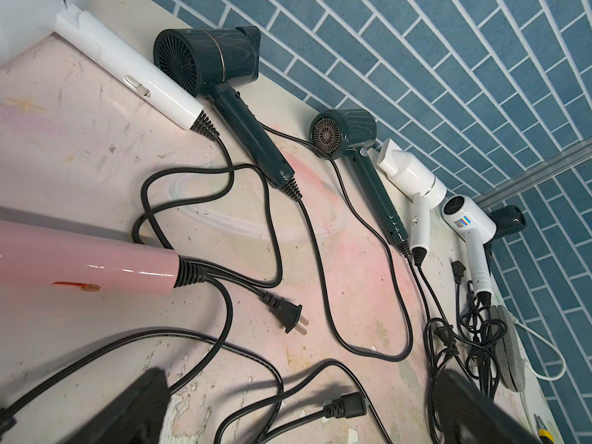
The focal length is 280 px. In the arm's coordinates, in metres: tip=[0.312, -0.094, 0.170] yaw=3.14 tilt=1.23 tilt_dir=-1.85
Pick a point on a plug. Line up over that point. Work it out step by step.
Plug: at (285, 310)
Where the gripper would land: (161, 409)
Offset right in the picture ≈ 0.087 m
Offset up in the picture ≈ 0.077 m
Picture right, in the arm's axes = (cos(yaw), sin(yaw)) = (cos(3.14), sin(3.14)) = (-1.000, 0.002)
Picture up, in the arm's axes = (-sin(yaw), cos(yaw)) = (-0.002, -1.000)
Move = offset right × picture right + offset up × picture up = 0.087 × (-1.000, 0.002) + 0.077 × (-0.002, -1.000) = (-0.087, -0.077) m
New position = tip + move = (0.312, -0.094) + (-0.087, -0.077) = (0.225, -0.171) m
Distance to move = √((-0.087)² + (-0.077)²) = 0.116 m
Lined up to begin with (within 0.02 m)? 0.116 ≥ 0.02, so no
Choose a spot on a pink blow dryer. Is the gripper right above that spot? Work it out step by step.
Pink blow dryer: at (5, 241)
Where the gripper would land: (161, 409)
Offset right in the picture ≈ -0.113 m
Offset up in the picture ≈ 0.065 m
Picture right, in the arm's axes = (cos(yaw), sin(yaw)) = (cos(3.14), sin(3.14)) = (-1.000, 0.002)
Picture up, in the arm's axes = (-sin(yaw), cos(yaw)) = (-0.002, -1.000)
Move = offset right × picture right + offset up × picture up = -0.113 × (-1.000, 0.002) + 0.065 × (-0.002, -1.000) = (0.113, -0.065) m
New position = tip + move = (0.312, -0.094) + (0.113, -0.065) = (0.425, -0.159) m
Distance to move = √(0.113² + (-0.065)²) = 0.130 m
Lined up (within 0.02 m)? 0.130 ≥ 0.02, so no
